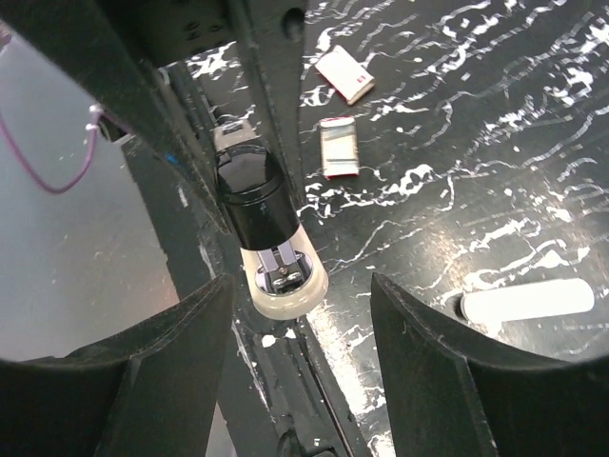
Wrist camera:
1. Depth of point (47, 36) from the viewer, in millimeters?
91 mm.
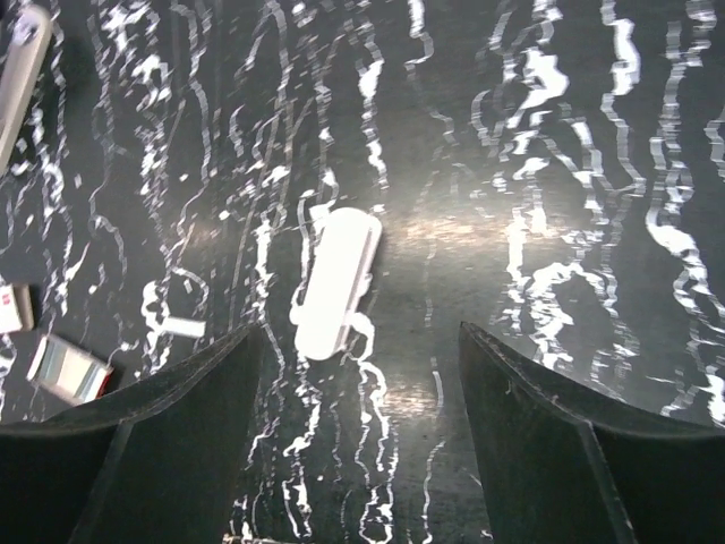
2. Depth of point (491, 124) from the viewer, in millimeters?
319 mm.
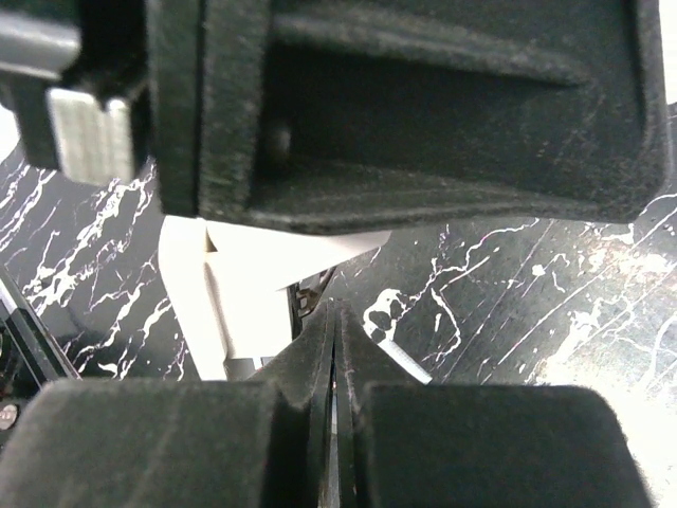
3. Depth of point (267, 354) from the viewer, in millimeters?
128 mm.
